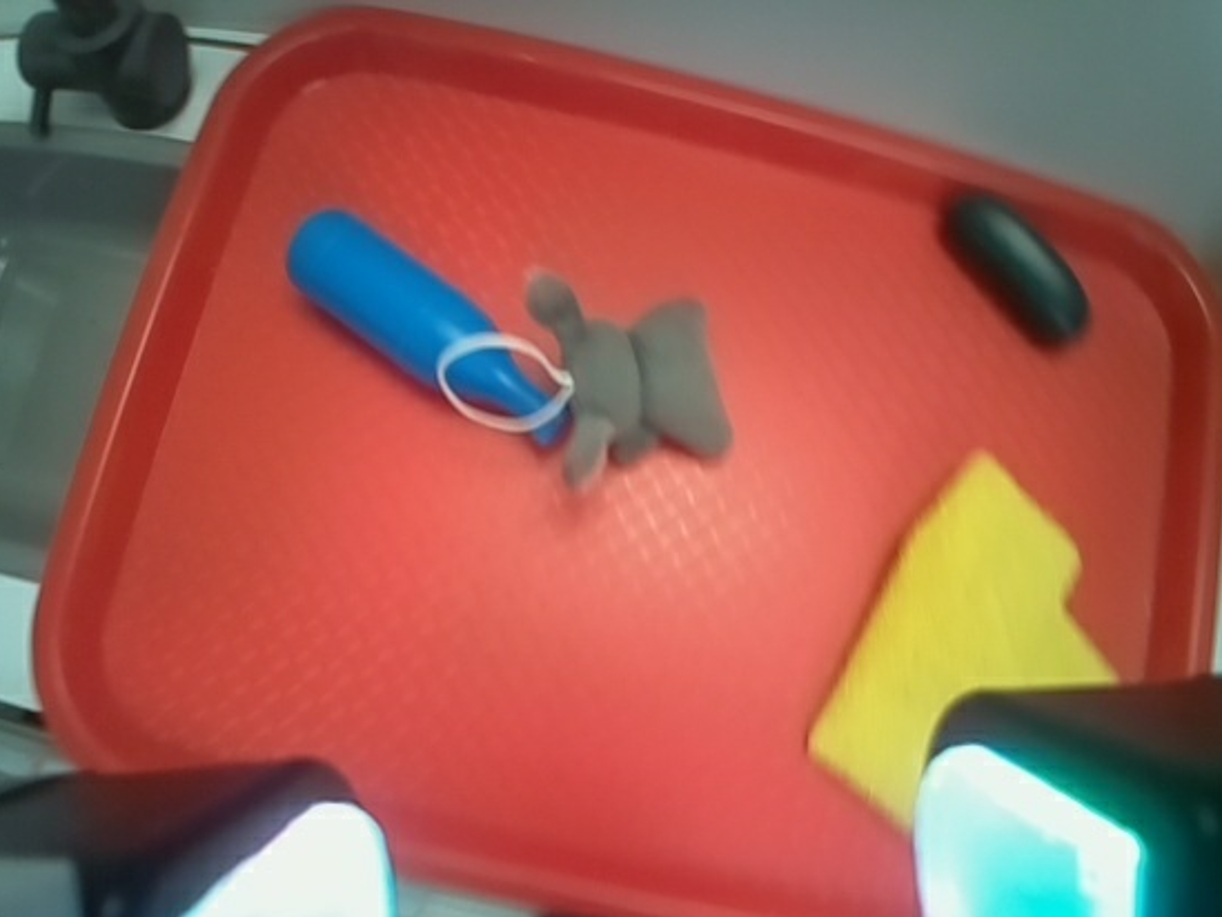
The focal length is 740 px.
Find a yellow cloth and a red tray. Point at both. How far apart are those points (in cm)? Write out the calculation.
Yellow cloth: at (969, 617), depth ~ 24.8 cm
Red tray: at (568, 691), depth ~ 25.1 cm
Offset across the image ~ 13.9 cm
Depth offset = 25.1 - 24.8 = 0.3 cm
Total distance = sqrt(offset across the image**2 + depth offset**2) = sqrt(13.9**2 + 0.3**2) = 13.9 cm
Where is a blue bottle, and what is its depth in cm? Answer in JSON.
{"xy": [346, 265], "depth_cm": 23.3}
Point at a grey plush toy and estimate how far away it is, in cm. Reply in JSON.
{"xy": [646, 388], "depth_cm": 23.9}
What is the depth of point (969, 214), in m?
0.276
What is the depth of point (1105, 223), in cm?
28.3
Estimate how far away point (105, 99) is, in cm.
25.2
